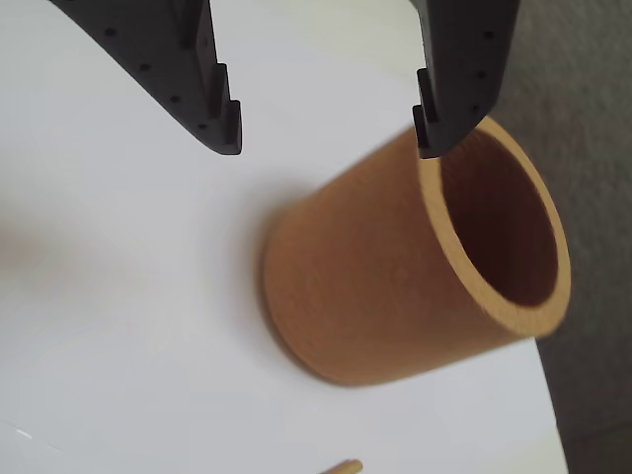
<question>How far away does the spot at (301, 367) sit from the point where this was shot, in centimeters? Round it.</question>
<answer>Somewhere near 22 centimeters.</answer>
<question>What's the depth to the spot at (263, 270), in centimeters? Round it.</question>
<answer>Maybe 22 centimeters.</answer>
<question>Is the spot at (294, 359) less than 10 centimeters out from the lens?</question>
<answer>no</answer>
